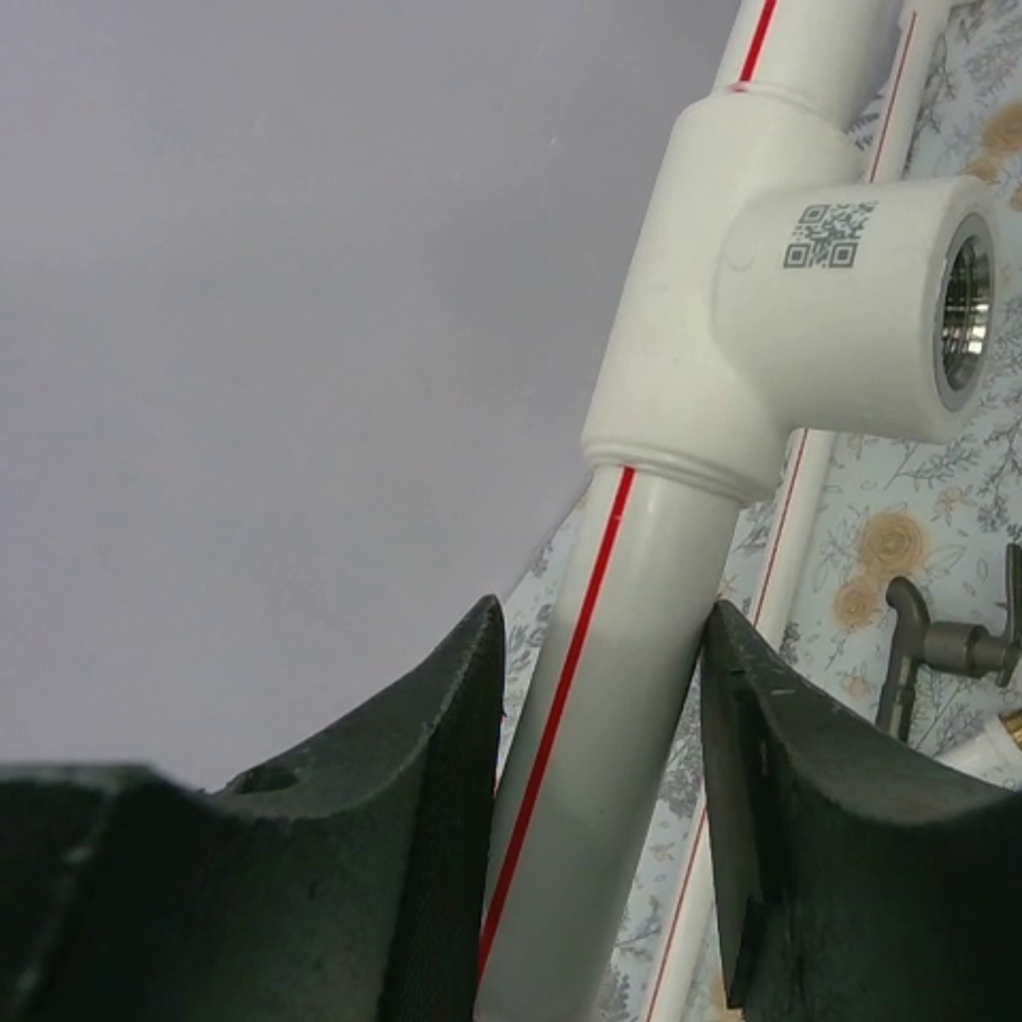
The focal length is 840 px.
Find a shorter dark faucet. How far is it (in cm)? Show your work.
Pixel: (954, 648)
Edges: (893, 636), (1020, 647)
Size in the image = √((1020 - 893)² + (647 - 636)²) = 127 px
True size ≈ 6.7 cm
Distance from the camera = focal length × true size / size in the image = 840 × 6.7 / 127 = 44.3 cm
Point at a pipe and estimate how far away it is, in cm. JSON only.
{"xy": [901, 105], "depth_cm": 58.5}
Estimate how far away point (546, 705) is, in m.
0.129
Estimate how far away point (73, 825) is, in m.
0.033
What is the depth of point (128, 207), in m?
0.415
